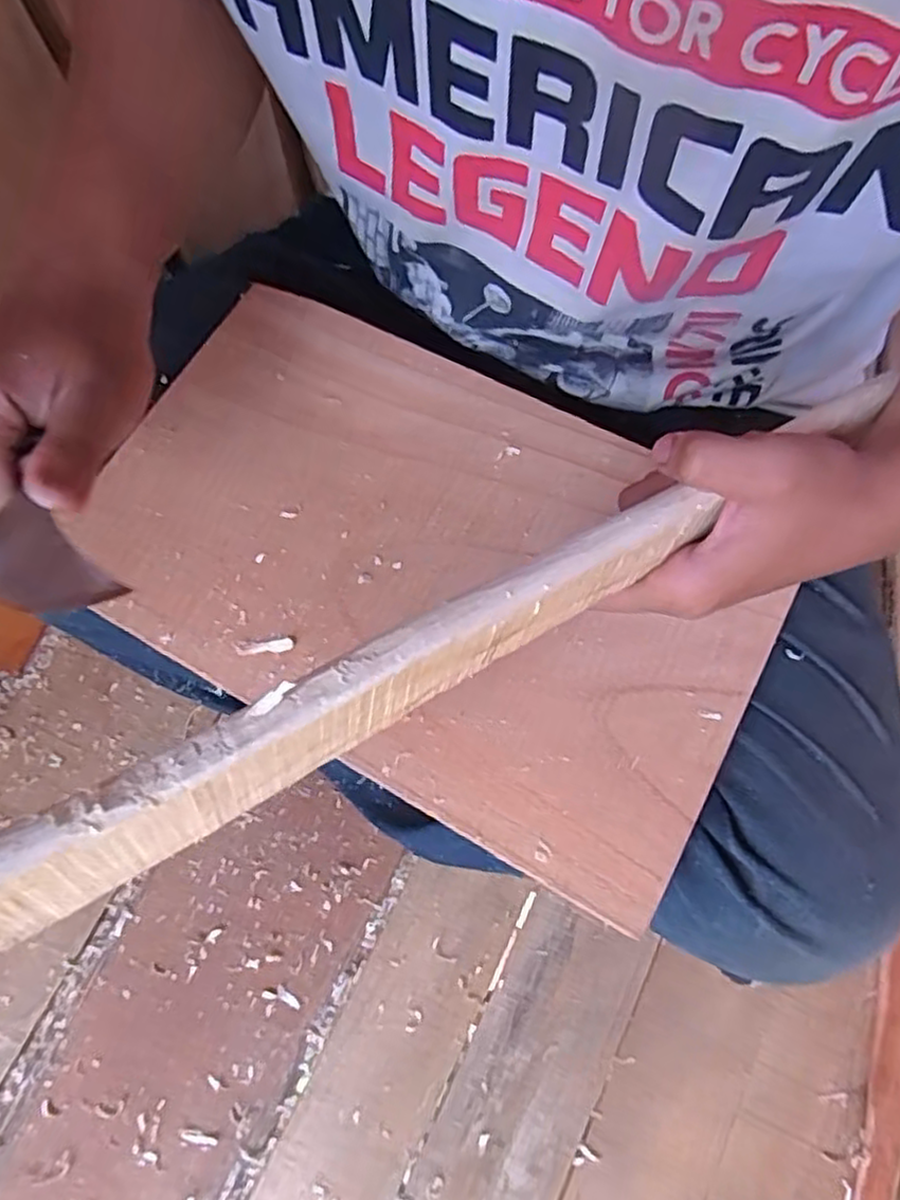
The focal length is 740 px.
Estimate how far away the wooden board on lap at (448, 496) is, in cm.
35.5
